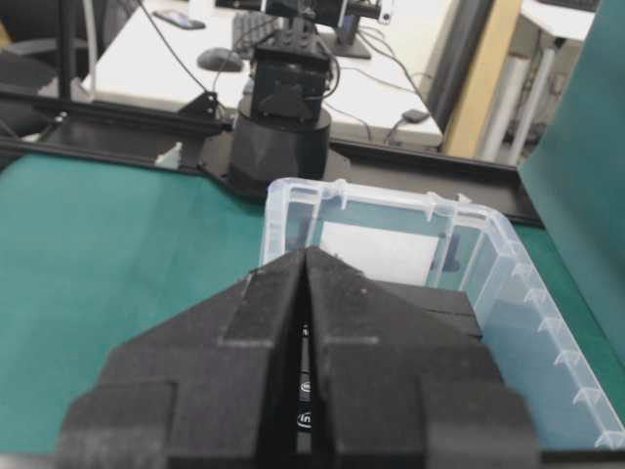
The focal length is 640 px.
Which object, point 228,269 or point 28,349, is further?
point 228,269

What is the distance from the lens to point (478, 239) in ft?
1.706

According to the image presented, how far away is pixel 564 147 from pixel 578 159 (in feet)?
0.161

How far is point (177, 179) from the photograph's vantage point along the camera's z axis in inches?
31.73

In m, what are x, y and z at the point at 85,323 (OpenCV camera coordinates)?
(-0.191, 0.069, 0.544)

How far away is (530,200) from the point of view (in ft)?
3.034

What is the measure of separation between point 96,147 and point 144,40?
0.582 meters

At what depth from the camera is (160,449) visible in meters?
0.077

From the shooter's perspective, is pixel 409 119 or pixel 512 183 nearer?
pixel 512 183

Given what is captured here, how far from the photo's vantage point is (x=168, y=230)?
0.701 metres

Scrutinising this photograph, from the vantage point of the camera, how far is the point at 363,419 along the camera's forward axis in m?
0.078

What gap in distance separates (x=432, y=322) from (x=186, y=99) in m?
1.055

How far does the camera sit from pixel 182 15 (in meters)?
1.530

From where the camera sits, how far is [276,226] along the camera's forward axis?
18.02 inches

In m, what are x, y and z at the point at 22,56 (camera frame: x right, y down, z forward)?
(-0.683, -0.448, 1.515)

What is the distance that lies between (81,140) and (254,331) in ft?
2.768

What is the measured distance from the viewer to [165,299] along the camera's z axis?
1.942ft

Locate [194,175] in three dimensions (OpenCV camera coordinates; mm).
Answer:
(-148, -89, 828)

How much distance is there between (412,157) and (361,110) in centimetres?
28.0

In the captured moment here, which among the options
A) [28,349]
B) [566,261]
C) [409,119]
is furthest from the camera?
[409,119]

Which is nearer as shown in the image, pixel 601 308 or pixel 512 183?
pixel 601 308

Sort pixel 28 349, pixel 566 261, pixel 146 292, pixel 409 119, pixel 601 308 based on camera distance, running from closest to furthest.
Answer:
pixel 28 349, pixel 146 292, pixel 601 308, pixel 566 261, pixel 409 119

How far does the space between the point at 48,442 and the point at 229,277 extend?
250 mm
